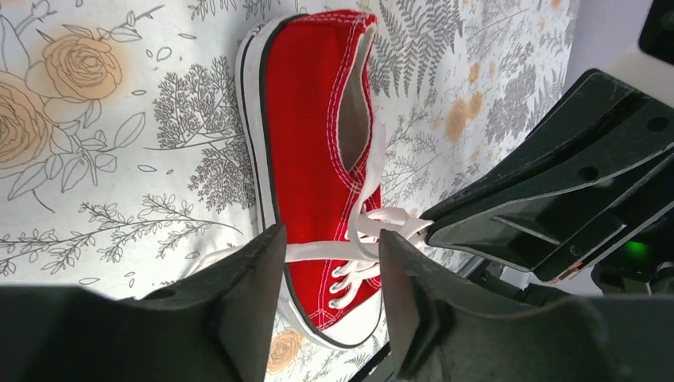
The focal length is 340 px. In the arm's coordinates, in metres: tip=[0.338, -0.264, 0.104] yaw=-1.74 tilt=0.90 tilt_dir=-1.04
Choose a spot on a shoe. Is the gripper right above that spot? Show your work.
Shoe: at (315, 133)
Going straight down, the gripper lands at: (232, 189)
Error right in the picture ≈ 0.020 m
Error up in the picture ≈ 0.039 m
Picture right, in the arm's axes = (cos(yaw), sin(yaw)) = (cos(-1.74), sin(-1.74)) = (-0.168, -0.986)
Picture up, in the arm's axes = (-sin(yaw), cos(yaw)) = (0.986, -0.168)
Move = error right * picture right + error up * picture up = 0.020 * (-0.168, -0.986) + 0.039 * (0.986, -0.168) = (0.035, -0.026) m
Goal = tip + move = (0.338, -0.264) + (0.035, -0.026) = (0.373, -0.290) m
Length of the move = sqrt(0.035^2 + (-0.026)^2) = 0.044 m
Lined up (within 0.02 m)? 0.044 >= 0.02, so no
